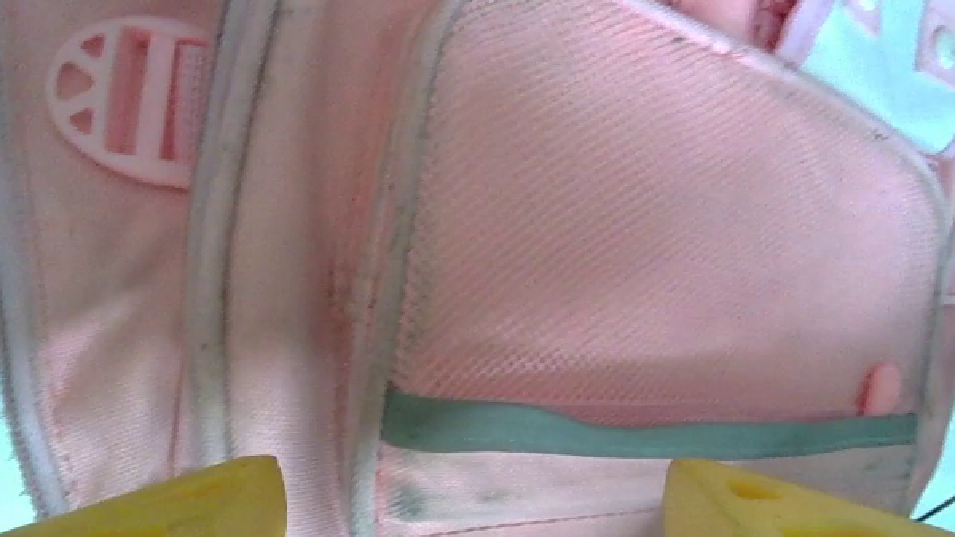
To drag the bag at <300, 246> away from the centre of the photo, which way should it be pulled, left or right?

left

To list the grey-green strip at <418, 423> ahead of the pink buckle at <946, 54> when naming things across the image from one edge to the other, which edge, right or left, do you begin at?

left

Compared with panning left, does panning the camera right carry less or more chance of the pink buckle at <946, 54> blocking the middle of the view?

more

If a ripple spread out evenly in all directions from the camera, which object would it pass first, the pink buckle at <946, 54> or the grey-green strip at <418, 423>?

the grey-green strip

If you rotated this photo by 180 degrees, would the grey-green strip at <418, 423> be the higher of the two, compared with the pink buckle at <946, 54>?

yes

